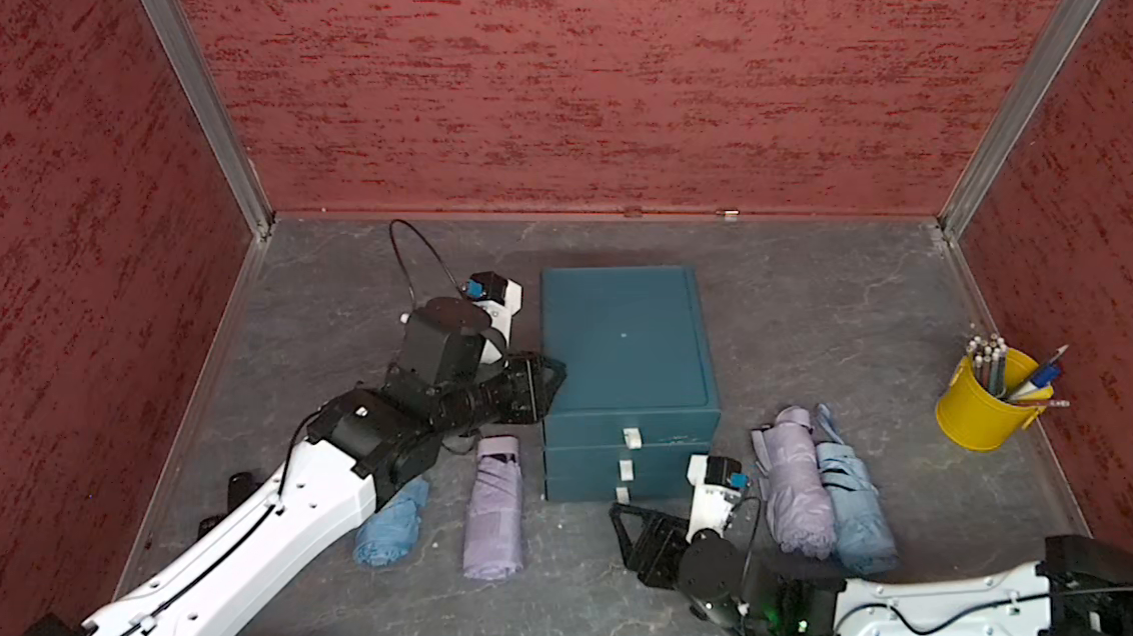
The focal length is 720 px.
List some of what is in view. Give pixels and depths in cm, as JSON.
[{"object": "pens in cup", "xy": [988, 352], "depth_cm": 85.7}, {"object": "yellow pen cup", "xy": [972, 417], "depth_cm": 92.7}]
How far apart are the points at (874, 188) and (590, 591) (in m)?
0.812
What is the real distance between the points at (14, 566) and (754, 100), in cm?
106.8
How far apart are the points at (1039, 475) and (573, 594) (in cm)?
65.3
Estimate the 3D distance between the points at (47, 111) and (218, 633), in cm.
61.6
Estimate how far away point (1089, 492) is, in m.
0.957
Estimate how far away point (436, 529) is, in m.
0.892
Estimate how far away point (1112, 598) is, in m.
0.506
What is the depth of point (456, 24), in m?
0.984
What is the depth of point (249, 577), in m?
0.455
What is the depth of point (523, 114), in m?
1.111
